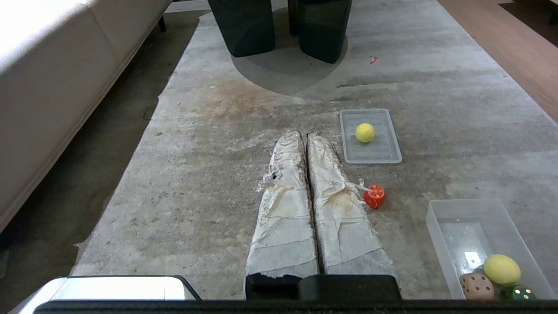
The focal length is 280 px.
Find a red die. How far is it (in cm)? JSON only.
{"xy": [375, 196], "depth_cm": 78.0}
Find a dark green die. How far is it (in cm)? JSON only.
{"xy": [517, 293], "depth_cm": 58.8}
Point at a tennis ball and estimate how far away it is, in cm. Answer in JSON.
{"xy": [364, 133], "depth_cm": 94.1}
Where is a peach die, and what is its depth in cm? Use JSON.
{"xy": [477, 287], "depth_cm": 60.7}
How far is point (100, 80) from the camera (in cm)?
106.6
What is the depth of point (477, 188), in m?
0.823
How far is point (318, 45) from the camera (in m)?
1.317
